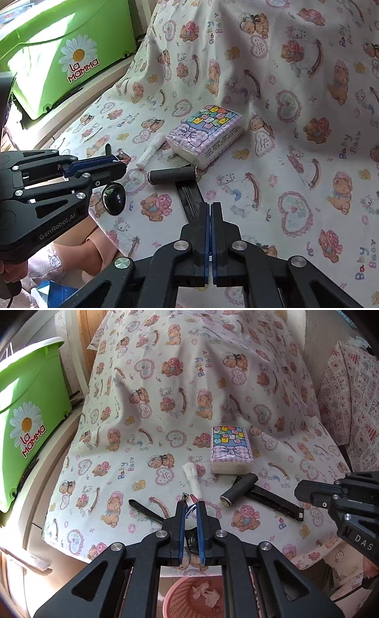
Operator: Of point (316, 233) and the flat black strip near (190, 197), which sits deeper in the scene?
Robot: The flat black strip near (190, 197).
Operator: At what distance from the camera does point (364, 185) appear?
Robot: 130 millimetres.
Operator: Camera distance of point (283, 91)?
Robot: 180 millimetres.
